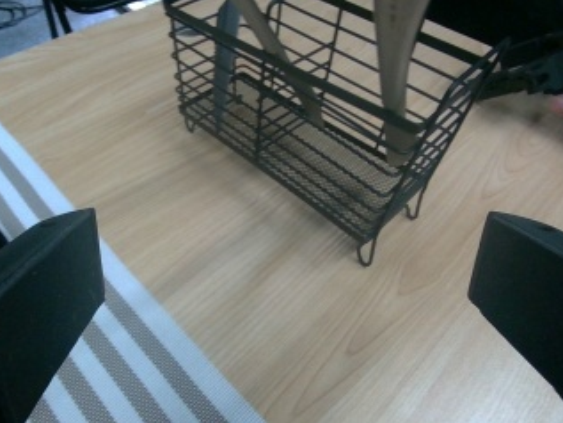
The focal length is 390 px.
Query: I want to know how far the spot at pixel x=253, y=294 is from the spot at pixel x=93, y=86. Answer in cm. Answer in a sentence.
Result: The vector from the spot at pixel x=253, y=294 to the spot at pixel x=93, y=86 has a length of 29.0 centimeters.
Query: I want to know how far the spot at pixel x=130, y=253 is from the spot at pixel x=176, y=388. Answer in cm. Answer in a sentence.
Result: The vector from the spot at pixel x=130, y=253 to the spot at pixel x=176, y=388 has a length of 10.3 centimeters.
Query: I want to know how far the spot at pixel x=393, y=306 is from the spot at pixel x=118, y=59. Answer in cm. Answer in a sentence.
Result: The vector from the spot at pixel x=393, y=306 to the spot at pixel x=118, y=59 has a length of 38.7 centimeters.
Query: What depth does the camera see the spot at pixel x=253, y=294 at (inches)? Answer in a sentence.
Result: Looking through the camera, the spot at pixel x=253, y=294 is about 10.4 inches away.
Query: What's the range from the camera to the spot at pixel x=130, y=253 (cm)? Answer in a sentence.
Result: Seen from the camera, the spot at pixel x=130, y=253 lies at a depth of 27.5 centimeters.
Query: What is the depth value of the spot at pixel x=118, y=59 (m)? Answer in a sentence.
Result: The camera is separated from the spot at pixel x=118, y=59 by 0.425 meters.
